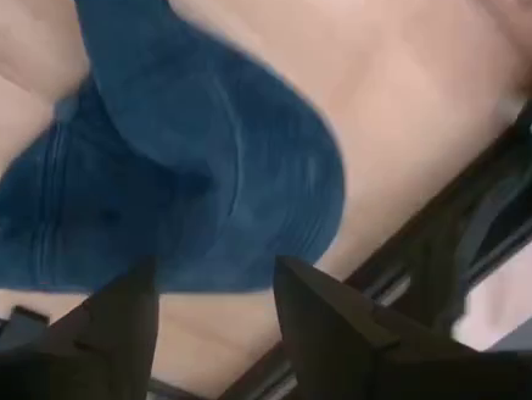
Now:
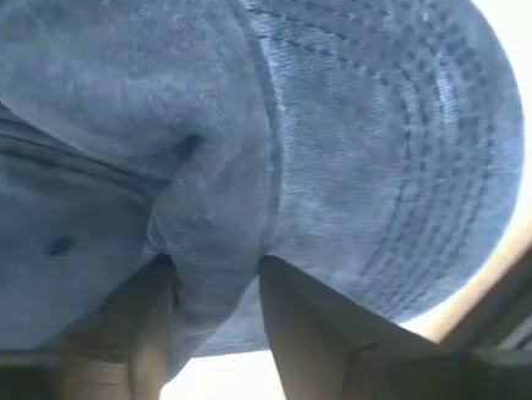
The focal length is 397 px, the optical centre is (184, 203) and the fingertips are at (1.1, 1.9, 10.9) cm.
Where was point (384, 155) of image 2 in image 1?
[281, 195]
